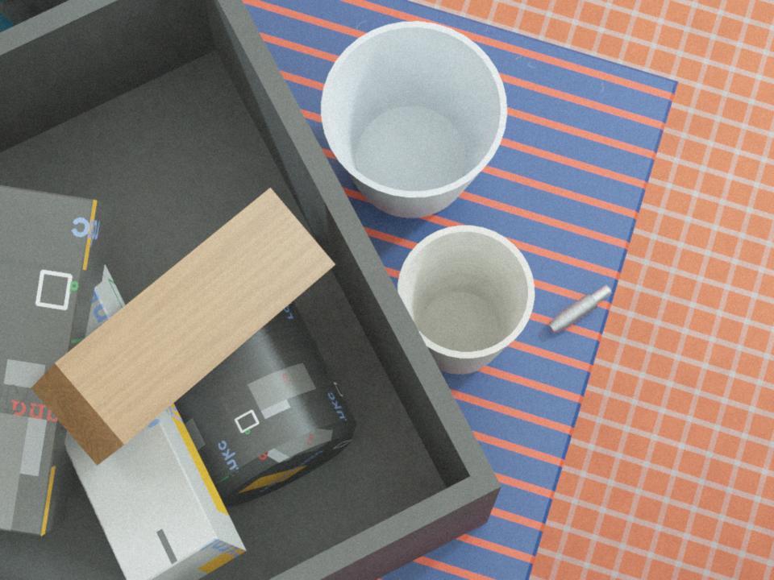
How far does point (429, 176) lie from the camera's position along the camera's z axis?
1.080 metres

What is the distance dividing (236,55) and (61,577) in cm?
27.5

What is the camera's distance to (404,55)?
1042 mm

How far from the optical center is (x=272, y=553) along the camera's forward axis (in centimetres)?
103.2

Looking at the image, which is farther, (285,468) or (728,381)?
(728,381)

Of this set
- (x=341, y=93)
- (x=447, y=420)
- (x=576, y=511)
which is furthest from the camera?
(x=576, y=511)

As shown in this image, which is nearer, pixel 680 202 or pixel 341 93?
pixel 341 93

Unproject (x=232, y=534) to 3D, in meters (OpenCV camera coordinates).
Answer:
(-0.071, 0.112, 0.943)

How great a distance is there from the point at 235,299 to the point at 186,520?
0.334 ft

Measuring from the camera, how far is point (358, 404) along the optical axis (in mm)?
1051

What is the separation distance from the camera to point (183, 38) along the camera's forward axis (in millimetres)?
1062

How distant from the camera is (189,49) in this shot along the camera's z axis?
1.079 m

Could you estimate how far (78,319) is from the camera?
93.5 centimetres

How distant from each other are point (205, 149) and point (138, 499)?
0.228 metres

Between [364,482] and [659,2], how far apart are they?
927 millimetres

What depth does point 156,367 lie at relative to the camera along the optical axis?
89.7 centimetres

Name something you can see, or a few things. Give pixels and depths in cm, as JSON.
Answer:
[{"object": "plug", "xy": [578, 310], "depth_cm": 105.8}, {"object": "cup", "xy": [414, 115], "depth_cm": 108.9}]

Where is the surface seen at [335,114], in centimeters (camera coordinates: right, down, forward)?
(-2.6, -8.8, 102.7)
